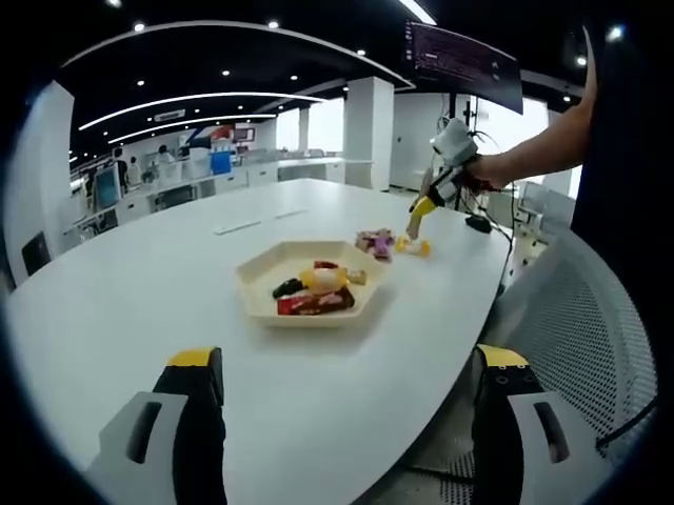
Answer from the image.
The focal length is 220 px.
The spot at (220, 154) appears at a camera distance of 2.0 m.
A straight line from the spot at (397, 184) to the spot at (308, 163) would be 2.5 m long.
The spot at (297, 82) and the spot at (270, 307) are 5.7 m apart.
